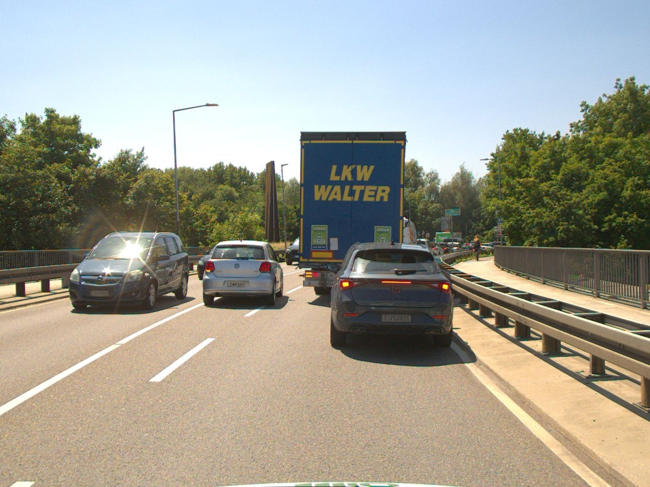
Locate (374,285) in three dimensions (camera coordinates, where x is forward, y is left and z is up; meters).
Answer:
(8.64, -0.65, -0.53)

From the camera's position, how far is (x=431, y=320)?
28.1 feet

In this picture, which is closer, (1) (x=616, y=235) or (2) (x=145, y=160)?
(2) (x=145, y=160)

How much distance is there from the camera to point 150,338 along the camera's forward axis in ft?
32.5

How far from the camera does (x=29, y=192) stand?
1274 inches

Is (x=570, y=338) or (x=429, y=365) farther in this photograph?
(x=429, y=365)

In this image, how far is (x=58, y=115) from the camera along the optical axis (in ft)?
128

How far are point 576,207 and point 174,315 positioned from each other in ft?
140

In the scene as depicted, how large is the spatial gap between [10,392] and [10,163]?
30320 mm

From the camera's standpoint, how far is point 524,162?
57727 mm

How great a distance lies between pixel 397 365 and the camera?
26.6ft

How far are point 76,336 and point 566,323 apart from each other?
707 cm

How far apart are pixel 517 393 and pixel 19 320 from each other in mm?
9248

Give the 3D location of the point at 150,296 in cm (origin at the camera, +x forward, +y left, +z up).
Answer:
(1395, 374, -109)

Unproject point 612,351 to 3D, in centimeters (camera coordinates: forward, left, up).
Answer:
(567, -246, -88)

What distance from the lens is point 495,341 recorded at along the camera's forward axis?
9337 mm

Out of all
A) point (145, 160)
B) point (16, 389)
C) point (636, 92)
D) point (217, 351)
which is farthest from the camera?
point (636, 92)

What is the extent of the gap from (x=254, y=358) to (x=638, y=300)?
8198 mm

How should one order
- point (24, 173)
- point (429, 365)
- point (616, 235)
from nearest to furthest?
point (429, 365)
point (24, 173)
point (616, 235)

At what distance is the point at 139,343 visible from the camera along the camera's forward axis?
934 centimetres

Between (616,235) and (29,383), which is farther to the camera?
(616,235)

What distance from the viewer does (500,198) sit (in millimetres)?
63729

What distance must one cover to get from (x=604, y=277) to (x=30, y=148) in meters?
29.2
